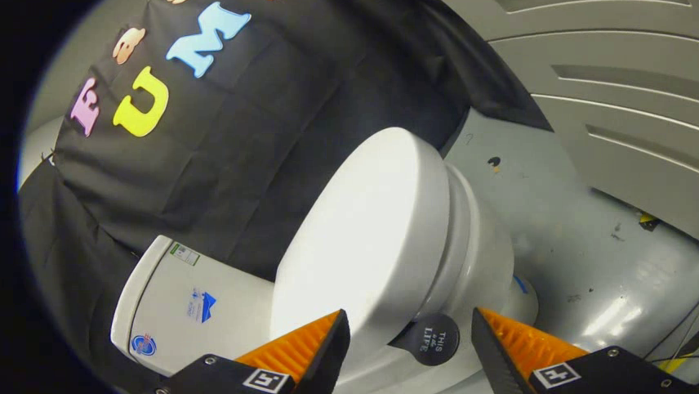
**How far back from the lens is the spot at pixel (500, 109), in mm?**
The camera is 826 mm from the spot at pixel (500, 109).

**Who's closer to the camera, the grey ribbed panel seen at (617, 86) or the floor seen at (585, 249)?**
The grey ribbed panel sits closer.

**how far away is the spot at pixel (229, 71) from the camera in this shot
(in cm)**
The spot at pixel (229, 71) sits about 90.2 cm away.

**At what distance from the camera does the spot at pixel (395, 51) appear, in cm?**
93.1 cm from the camera.

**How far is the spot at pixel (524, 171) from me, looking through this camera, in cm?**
It's roughly 61.4 cm from the lens.

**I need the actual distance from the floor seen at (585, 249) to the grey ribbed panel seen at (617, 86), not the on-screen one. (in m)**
It comes to 0.388 m.

